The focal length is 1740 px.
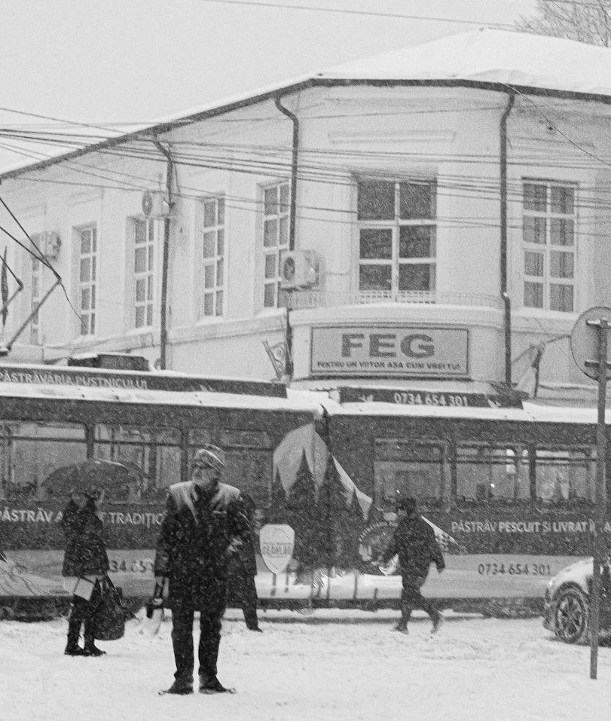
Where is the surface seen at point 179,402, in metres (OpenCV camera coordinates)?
(-1.52, 0.51, 20.98)

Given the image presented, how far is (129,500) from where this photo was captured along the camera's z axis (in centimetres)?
2033

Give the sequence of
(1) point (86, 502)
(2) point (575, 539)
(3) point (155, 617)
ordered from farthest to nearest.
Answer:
(2) point (575, 539), (3) point (155, 617), (1) point (86, 502)

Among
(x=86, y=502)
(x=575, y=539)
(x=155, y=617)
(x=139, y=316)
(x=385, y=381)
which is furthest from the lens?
(x=139, y=316)

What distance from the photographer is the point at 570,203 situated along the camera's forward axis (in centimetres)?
3103

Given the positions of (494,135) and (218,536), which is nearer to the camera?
(218,536)

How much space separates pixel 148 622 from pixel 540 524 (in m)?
6.07

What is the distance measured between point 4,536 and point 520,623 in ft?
20.1

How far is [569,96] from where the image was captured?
3064cm

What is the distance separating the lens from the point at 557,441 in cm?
2272

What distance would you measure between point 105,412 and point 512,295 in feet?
38.2

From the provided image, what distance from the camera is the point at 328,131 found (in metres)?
30.6

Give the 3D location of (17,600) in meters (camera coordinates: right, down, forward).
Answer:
(-3.21, 2.68, 19.41)

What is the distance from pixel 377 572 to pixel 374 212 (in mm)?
10519

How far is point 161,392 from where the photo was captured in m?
20.9

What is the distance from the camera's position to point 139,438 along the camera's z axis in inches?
812

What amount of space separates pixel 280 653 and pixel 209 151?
19.2m

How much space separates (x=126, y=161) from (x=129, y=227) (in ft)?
4.48

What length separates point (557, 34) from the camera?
42672 mm

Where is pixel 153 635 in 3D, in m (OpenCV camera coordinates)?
(-1.48, 2.68, 16.91)

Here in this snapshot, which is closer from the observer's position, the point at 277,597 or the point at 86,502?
the point at 86,502

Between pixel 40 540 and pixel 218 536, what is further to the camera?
pixel 40 540

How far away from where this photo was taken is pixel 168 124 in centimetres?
3368
